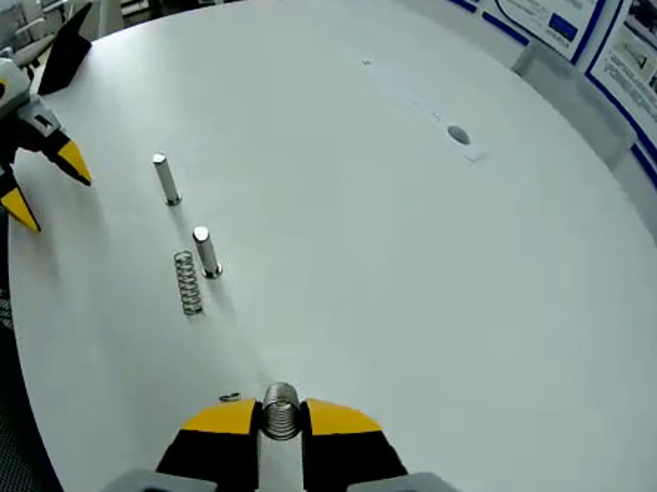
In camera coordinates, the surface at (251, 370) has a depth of 8.2 inches.
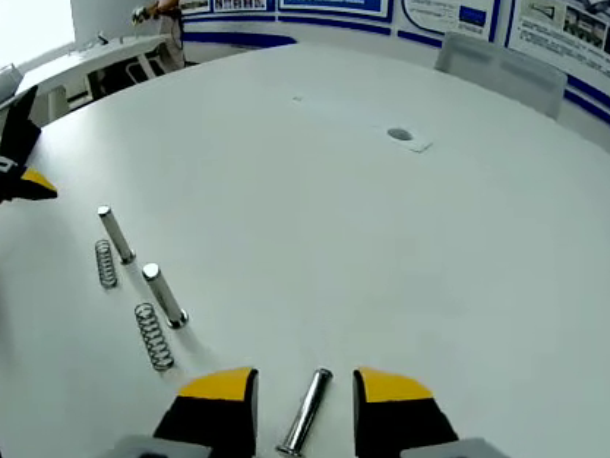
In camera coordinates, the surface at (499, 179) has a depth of 14.1 inches.
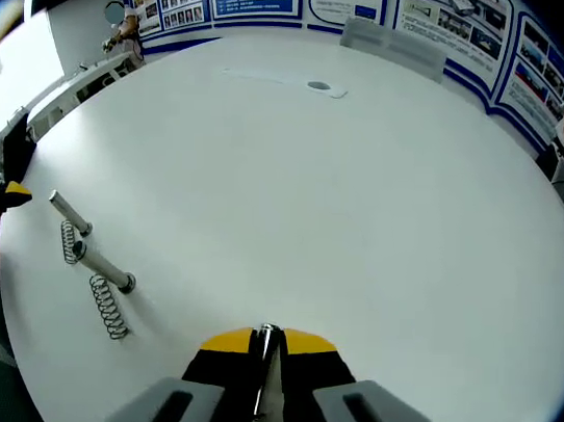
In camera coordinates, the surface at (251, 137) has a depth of 9.0 inches.
